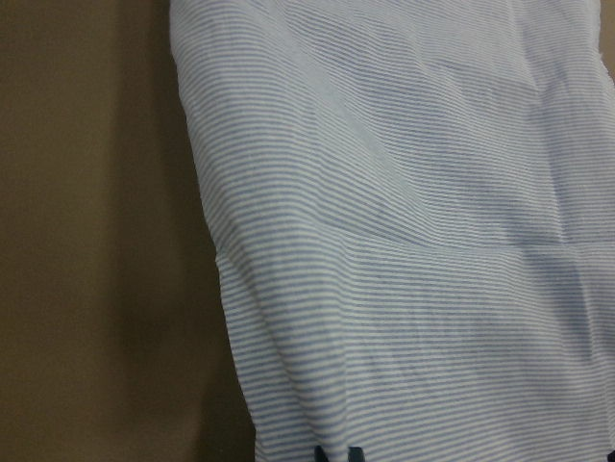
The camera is 189mm above the work surface.
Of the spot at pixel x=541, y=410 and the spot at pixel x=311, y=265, the spot at pixel x=311, y=265 is higher.
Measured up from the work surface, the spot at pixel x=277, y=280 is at 51mm.
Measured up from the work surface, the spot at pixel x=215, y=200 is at 34mm.
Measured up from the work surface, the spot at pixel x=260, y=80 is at 49mm.
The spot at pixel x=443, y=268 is 17mm above the work surface.
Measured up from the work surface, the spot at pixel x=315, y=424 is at 50mm.
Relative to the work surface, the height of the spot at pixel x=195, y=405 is 0mm.
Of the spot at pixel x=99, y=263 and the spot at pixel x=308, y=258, the spot at pixel x=308, y=258 is higher.
